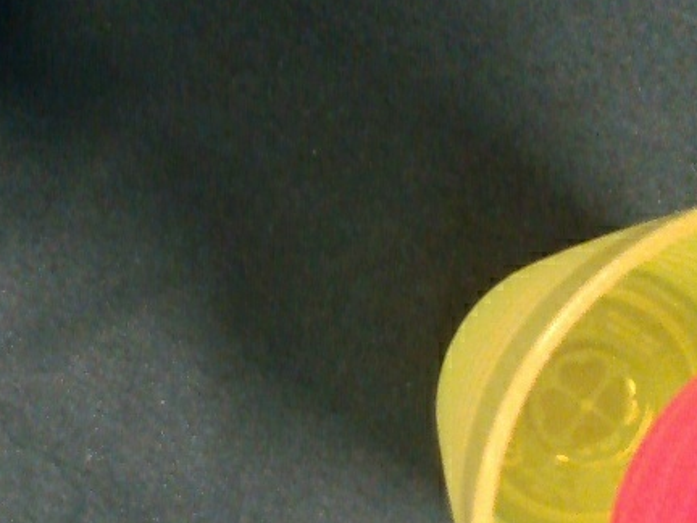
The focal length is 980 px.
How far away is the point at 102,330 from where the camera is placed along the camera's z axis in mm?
187

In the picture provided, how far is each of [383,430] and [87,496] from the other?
0.191 feet

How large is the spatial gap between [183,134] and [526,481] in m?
0.09

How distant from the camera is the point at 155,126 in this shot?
0.19m

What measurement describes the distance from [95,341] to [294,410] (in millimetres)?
41

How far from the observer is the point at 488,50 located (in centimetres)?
18.9

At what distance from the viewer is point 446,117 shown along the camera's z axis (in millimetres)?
189

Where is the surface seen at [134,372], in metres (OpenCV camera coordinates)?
(-0.041, 0.021, 0.187)

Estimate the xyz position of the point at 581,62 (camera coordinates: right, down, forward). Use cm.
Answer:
(4.4, -3.8, 18.9)

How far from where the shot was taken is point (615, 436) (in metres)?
0.19

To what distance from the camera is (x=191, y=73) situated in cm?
18.8

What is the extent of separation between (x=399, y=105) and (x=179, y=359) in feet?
0.21

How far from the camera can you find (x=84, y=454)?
0.19 metres

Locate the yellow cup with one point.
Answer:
(507, 410)

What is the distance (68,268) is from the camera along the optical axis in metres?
0.19
